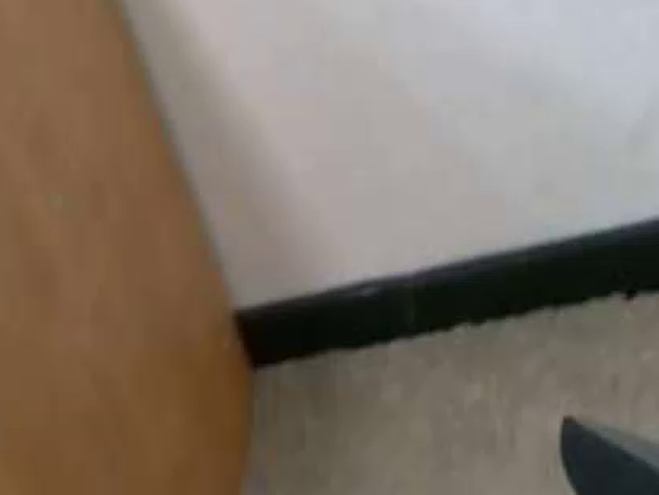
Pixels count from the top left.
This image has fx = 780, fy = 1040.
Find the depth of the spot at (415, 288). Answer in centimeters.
Approximately 68.8 centimeters

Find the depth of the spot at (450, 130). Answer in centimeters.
Approximately 61.3 centimeters

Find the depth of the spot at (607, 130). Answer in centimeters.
Approximately 60.4 centimeters

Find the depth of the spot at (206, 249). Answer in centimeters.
Approximately 66.5 centimeters

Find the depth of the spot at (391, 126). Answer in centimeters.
Approximately 61.4 centimeters

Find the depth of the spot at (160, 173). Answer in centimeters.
Approximately 59.6 centimeters

